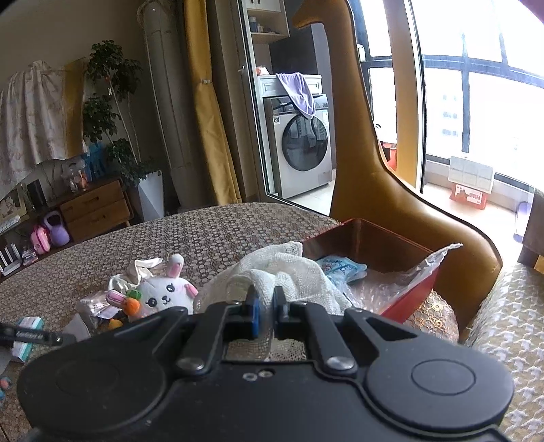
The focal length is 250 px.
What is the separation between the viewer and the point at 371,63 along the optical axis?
1987 mm

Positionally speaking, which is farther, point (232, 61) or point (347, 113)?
point (232, 61)

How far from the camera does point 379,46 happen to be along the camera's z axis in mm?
1839

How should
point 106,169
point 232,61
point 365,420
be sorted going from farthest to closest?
point 106,169 > point 232,61 > point 365,420

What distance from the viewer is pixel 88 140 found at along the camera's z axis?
1.431 metres

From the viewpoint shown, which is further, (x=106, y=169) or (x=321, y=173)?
(x=321, y=173)

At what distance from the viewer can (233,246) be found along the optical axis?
51.4 cm

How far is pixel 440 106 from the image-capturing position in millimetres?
1609

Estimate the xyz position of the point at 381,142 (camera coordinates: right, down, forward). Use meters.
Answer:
(1.120, -0.876, 2.180)

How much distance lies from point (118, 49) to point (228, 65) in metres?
0.797

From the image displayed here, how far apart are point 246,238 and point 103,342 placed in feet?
1.543

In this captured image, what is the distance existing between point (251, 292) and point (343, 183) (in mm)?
748

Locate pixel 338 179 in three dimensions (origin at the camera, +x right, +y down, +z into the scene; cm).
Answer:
(24.0, -18.0, 81.9)

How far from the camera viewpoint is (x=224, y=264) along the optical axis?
0.459 meters

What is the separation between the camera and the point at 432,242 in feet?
1.808

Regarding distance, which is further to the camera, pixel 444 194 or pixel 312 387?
pixel 444 194

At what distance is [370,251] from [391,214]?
305mm

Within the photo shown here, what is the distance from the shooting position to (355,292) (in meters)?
0.332

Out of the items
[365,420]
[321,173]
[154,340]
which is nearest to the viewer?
[365,420]

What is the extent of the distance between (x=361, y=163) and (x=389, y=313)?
0.586 m

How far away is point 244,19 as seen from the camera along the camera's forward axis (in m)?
1.174

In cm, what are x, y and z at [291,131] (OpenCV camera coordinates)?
(17.7, -74.3, 175.0)

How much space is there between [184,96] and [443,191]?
7.146 feet
